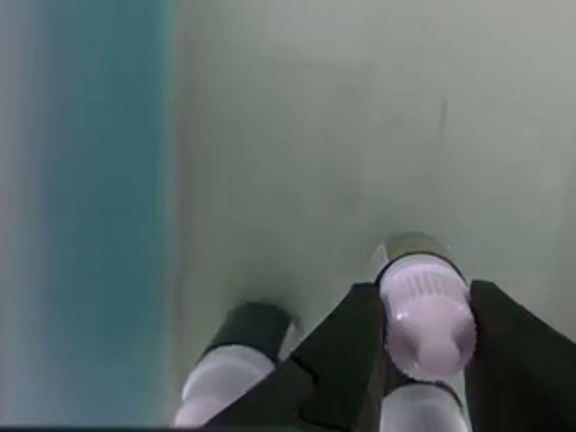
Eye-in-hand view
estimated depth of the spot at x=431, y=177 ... 126 millimetres
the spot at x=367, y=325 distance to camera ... 84 millimetres
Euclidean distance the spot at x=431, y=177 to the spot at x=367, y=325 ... 53 millimetres
